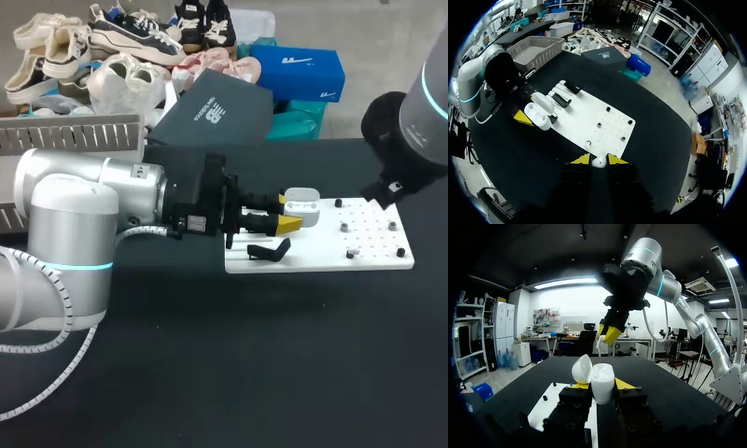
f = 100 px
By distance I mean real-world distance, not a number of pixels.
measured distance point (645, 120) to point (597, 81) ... 23 cm
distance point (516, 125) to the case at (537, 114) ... 22 cm
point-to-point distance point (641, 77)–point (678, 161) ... 169 cm
